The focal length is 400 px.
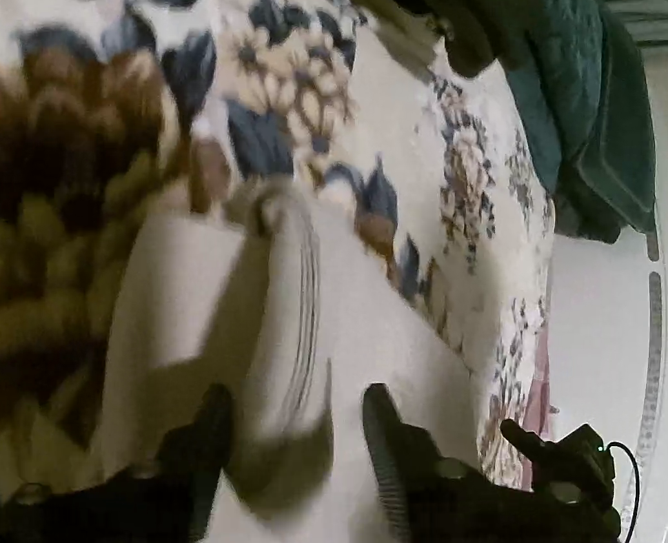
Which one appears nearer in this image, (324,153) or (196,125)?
(196,125)

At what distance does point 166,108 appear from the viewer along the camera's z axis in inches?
5.77

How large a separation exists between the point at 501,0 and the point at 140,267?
11.57 inches

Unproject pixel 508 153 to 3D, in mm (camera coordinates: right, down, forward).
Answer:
(287, -190, 576)

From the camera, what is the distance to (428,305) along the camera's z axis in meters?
0.339

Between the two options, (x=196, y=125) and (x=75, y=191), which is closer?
(x=75, y=191)

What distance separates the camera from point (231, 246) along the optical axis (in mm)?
148

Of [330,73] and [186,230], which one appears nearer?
[186,230]

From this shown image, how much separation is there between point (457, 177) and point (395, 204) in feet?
0.482

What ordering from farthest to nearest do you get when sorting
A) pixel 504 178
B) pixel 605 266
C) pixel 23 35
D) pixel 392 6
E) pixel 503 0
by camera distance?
pixel 605 266
pixel 504 178
pixel 392 6
pixel 503 0
pixel 23 35

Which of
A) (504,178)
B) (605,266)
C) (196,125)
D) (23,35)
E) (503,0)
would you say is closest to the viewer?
(23,35)

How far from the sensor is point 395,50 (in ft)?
1.003

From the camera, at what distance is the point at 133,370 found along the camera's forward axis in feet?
0.400

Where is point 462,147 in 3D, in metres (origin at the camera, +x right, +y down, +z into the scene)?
(0.148, -0.140, 0.417)

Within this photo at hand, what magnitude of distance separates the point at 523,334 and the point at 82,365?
679 mm

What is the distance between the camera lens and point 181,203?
154 millimetres

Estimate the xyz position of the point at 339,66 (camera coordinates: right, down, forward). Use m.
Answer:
(0.007, -0.139, 0.242)

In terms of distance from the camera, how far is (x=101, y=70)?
0.122 m

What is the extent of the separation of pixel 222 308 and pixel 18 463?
10.1cm

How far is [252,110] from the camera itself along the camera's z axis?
18.5cm

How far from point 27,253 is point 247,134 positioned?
0.384 feet

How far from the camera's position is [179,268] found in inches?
5.28

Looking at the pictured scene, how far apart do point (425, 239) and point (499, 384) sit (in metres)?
0.314
